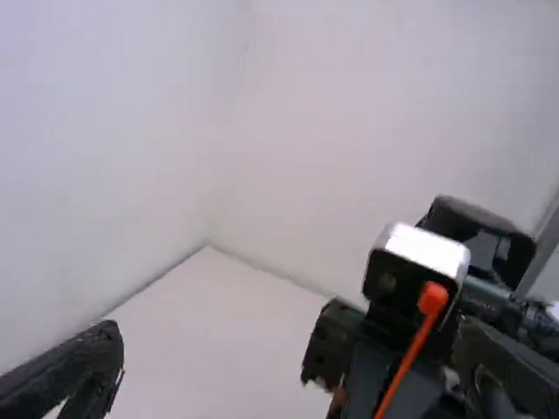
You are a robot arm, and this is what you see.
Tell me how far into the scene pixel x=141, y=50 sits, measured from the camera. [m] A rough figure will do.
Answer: ~0.54 metres.
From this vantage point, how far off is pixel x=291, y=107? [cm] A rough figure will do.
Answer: ~85 centimetres.
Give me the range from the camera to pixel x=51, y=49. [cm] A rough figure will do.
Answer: ~41 centimetres.
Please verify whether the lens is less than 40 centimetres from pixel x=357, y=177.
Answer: No.
